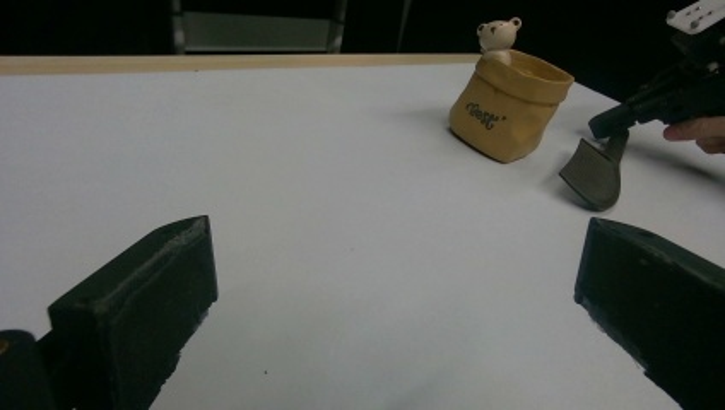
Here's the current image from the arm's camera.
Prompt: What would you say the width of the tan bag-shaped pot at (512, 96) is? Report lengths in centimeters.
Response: 7.5 cm.

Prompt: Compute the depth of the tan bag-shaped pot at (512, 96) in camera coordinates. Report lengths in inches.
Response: 11.6 in.

